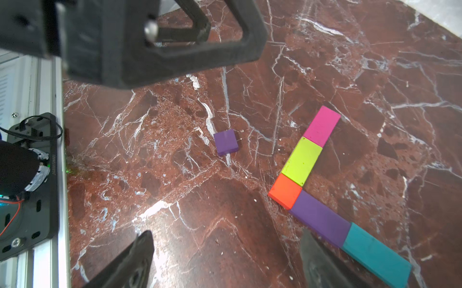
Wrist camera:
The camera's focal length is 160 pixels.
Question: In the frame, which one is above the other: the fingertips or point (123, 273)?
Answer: the fingertips

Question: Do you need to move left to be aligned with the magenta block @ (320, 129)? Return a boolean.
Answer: false

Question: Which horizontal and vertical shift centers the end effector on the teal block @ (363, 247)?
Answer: right: 0.147 meters, down: 0.082 meters

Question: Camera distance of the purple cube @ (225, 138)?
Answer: 0.233 meters

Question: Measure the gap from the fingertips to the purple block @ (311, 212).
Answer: 0.140 meters

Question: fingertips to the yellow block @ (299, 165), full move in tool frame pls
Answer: right: 0.094 meters, down: 0.029 meters, forward: 0.116 meters

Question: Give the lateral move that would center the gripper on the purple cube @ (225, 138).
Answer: left: 0.003 meters

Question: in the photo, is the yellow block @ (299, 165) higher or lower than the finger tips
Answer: higher

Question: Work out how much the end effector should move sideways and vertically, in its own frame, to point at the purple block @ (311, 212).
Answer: right: 0.100 meters, down: 0.063 meters

